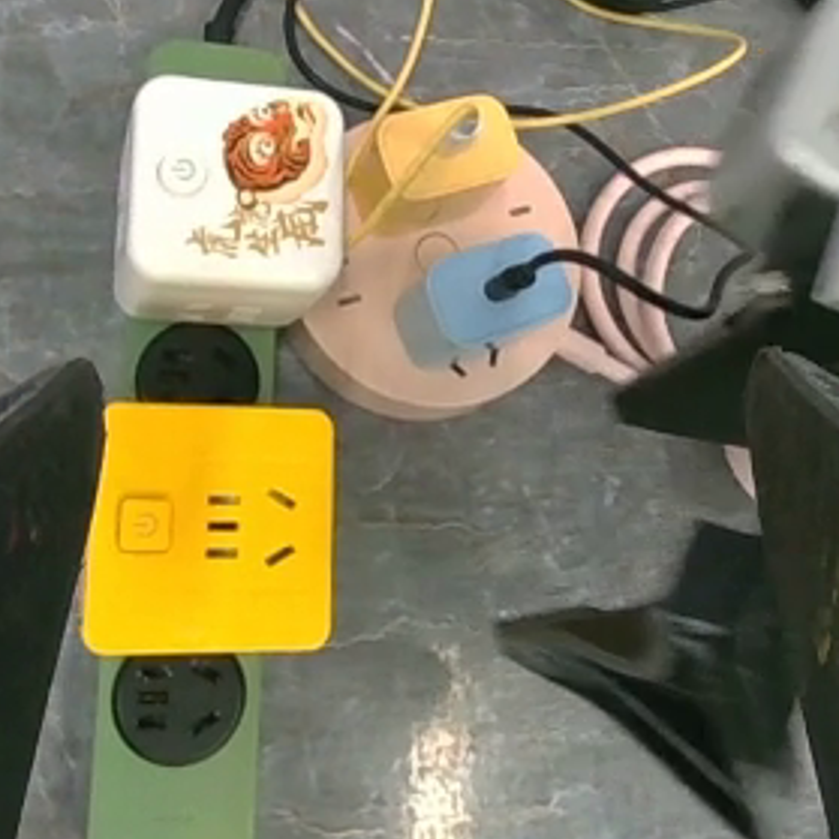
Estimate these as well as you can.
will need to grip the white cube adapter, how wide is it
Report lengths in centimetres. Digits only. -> 5.9
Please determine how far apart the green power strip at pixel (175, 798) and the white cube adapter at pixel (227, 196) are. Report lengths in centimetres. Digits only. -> 16.6
